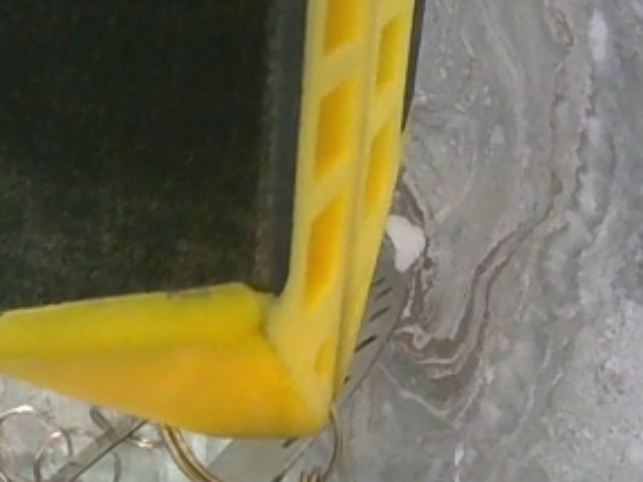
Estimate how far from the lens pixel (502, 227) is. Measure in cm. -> 35.0
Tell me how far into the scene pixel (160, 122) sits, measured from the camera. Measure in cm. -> 6.0
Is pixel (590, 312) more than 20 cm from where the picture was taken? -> yep
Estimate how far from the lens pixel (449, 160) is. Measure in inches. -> 13.7
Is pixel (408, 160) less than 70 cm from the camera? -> yep
